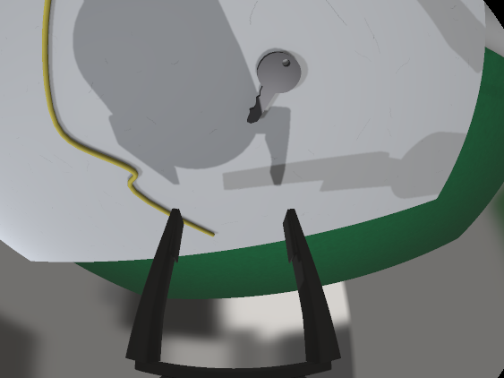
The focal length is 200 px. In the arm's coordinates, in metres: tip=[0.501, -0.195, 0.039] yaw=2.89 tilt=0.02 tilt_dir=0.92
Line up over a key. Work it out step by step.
Key: at (274, 81)
Spot straight below the gripper: (233, 187)
Error right in the picture ≈ 0.019 m
Error up in the picture ≈ 0.081 m
Picture right, in the arm's axes = (cos(yaw), sin(yaw)) = (cos(2.89), sin(2.89)) = (-0.969, 0.249)
Picture up, in the arm's axes = (-sin(yaw), cos(yaw)) = (-0.249, -0.969)
Move = error right * picture right + error up * picture up = 0.019 * (-0.969, 0.249) + 0.081 * (-0.249, -0.969) = (-0.039, -0.074) m
Target = tip + move = (0.501, -0.195) + (-0.039, -0.074) = (0.462, -0.269) m
Distance to move = sqrt((-0.039)^2 + (-0.074)^2) = 0.084 m
Lined up before the move (within 0.02 m)? 0.084 >= 0.02, so no
